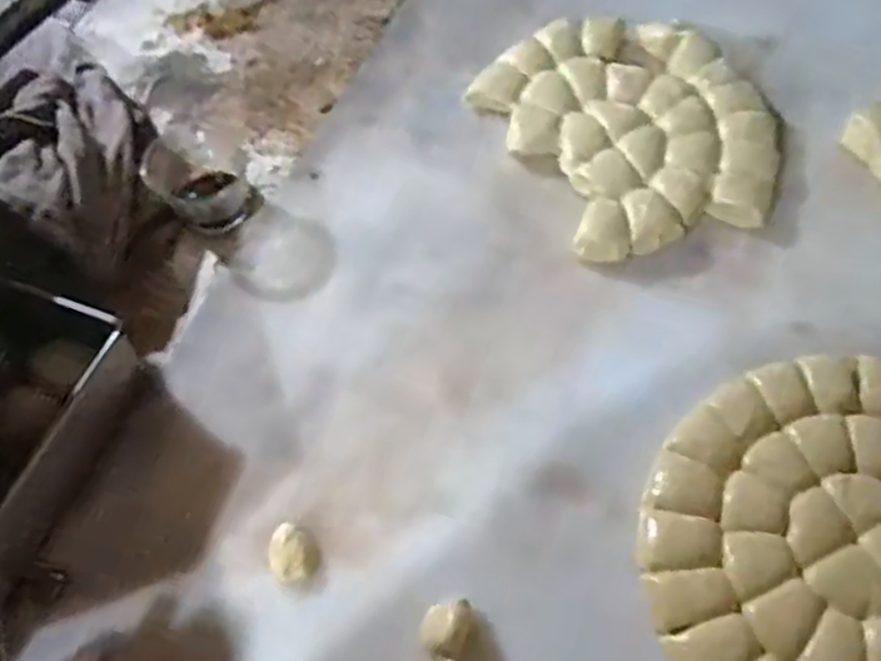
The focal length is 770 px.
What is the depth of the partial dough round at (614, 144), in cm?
71.1
